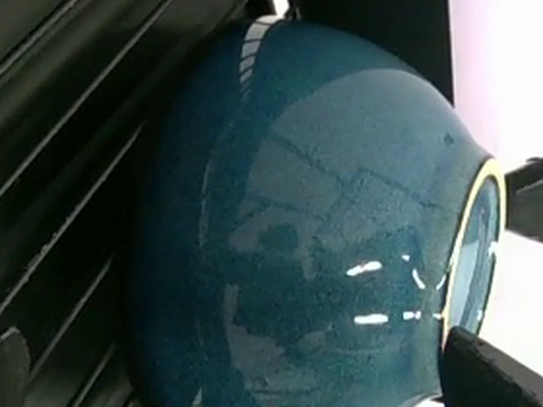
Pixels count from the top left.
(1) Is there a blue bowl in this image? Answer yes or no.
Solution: Yes.
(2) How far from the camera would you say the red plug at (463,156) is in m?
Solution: Not in the image.
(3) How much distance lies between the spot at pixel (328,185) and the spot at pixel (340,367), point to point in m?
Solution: Approximately 0.04 metres.
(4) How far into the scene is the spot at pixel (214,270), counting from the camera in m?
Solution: Approximately 0.18 metres.
